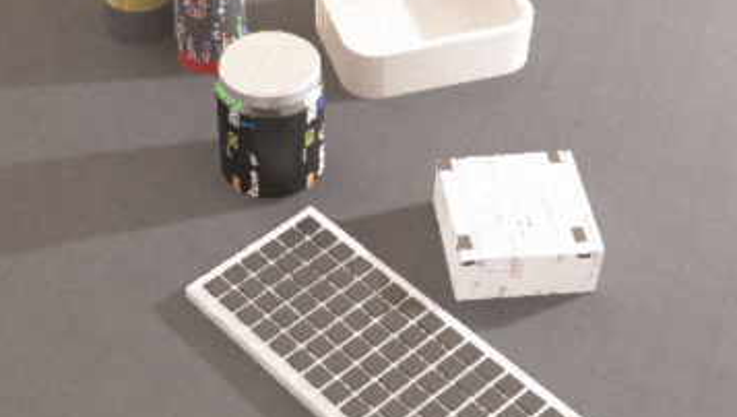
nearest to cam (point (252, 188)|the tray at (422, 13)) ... point (252, 188)
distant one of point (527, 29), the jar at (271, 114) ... point (527, 29)
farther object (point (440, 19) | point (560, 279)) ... point (440, 19)
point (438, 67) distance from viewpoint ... 114 cm
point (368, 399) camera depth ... 90 cm
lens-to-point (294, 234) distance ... 101 cm
